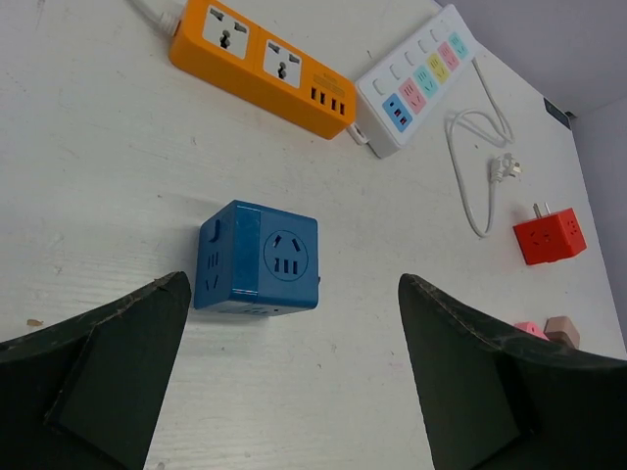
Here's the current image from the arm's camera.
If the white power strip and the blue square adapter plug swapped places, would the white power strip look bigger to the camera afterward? Yes
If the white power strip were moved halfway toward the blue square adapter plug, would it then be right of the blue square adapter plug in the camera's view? Yes
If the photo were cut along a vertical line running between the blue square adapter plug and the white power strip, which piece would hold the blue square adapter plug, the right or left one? Left
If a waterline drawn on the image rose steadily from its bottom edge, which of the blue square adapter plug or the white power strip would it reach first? The blue square adapter plug
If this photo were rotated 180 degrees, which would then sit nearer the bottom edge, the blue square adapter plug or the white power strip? The white power strip
